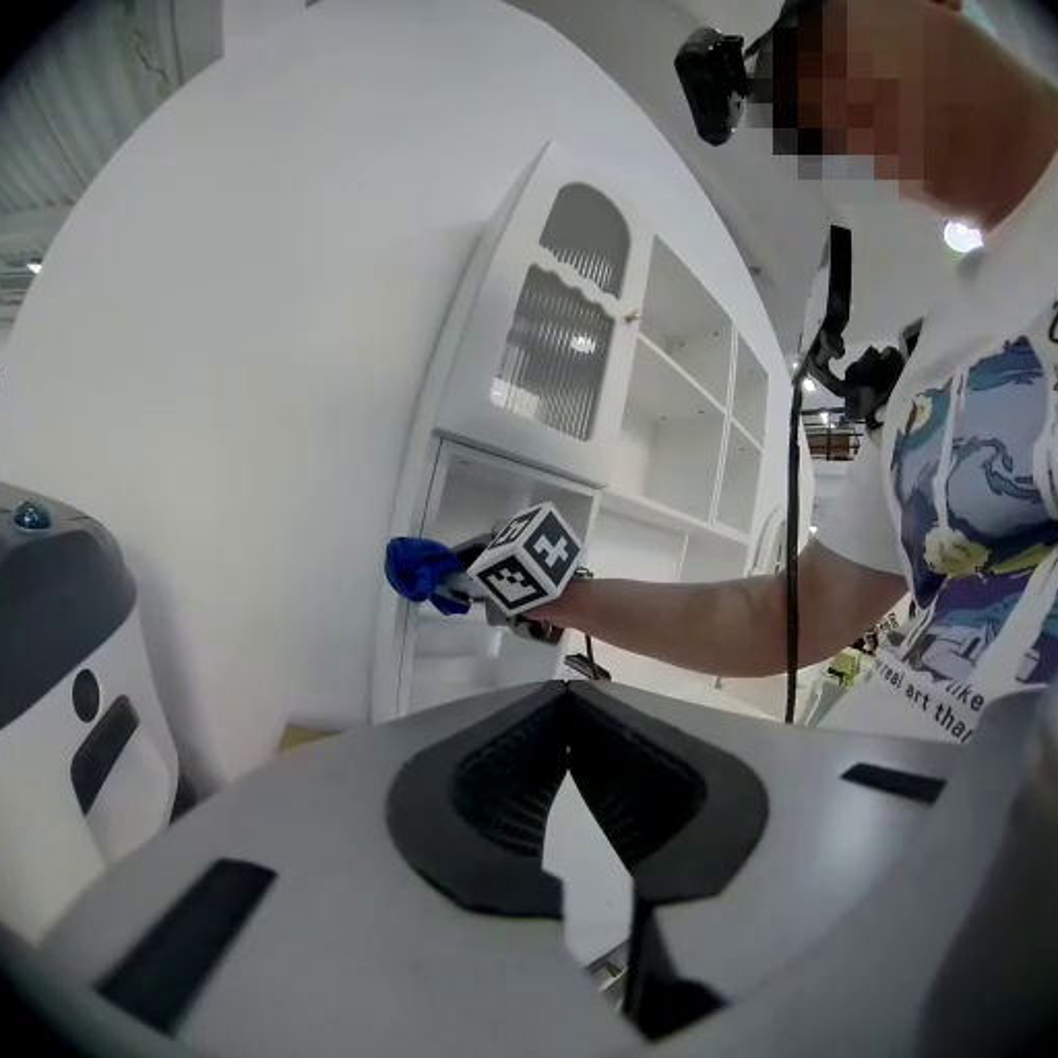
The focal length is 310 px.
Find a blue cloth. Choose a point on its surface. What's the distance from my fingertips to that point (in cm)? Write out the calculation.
Where the fingertips would meet: at (588, 672), depth ~ 11.0 cm
Blue cloth: at (418, 563), depth ~ 33.1 cm
Ahead = object depth - fingertip depth = 33.1 - 11.0 = 22.1 cm
Right of the fingertips ~ -17.6 cm
Down from the fingertips ~ -1.5 cm
Straight-line distance = sqrt(ahead**2 + right**2 + down**2) = sqrt(22.1**2 + (-17.6)**2 + (-1.5)**2) = 28.3 cm
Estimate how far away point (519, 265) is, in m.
0.376
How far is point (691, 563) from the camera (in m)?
1.078
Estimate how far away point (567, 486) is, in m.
0.497
